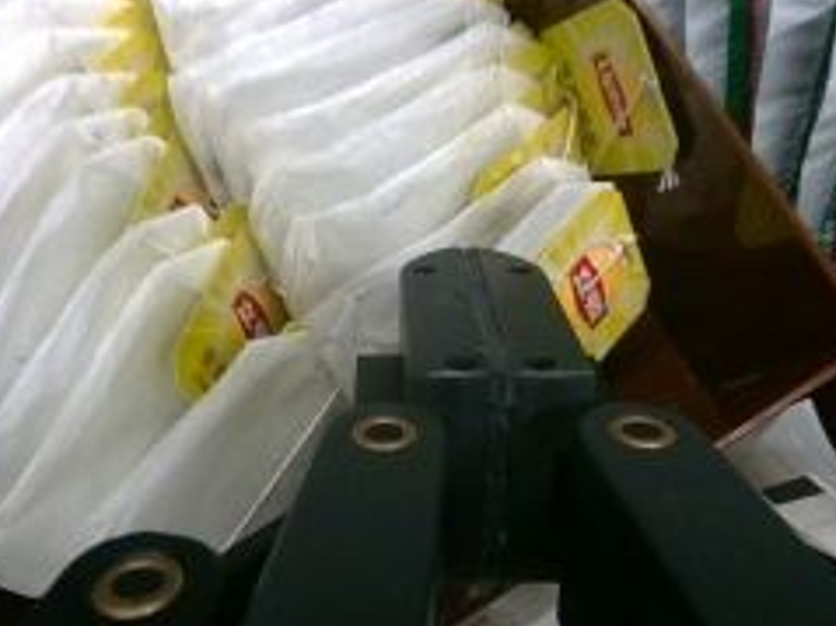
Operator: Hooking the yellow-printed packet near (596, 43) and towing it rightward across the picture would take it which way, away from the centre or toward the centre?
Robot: away from the centre
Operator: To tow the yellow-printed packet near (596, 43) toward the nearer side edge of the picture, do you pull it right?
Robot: yes
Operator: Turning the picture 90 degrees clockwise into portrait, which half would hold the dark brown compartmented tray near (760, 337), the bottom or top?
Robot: bottom
